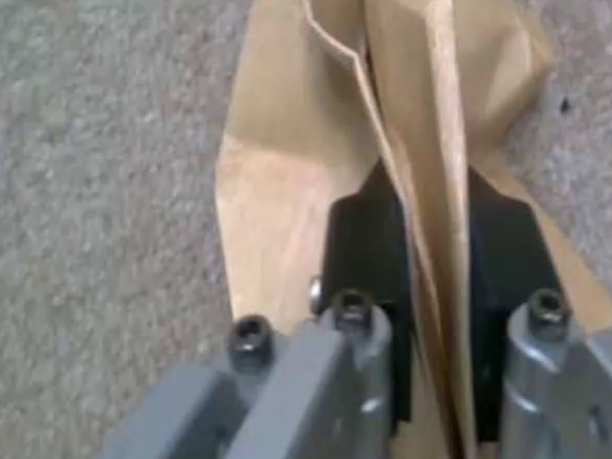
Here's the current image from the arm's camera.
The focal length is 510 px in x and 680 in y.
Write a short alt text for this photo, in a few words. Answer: Gripper holding a brown paper bag over carpet
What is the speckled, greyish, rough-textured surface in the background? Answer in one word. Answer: Carpet
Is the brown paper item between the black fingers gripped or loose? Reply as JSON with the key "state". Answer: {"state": "gripped"}
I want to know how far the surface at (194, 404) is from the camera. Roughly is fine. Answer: 8 centimeters
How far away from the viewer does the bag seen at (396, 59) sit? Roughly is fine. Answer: 12 centimeters
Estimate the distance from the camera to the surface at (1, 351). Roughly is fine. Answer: 16 centimeters
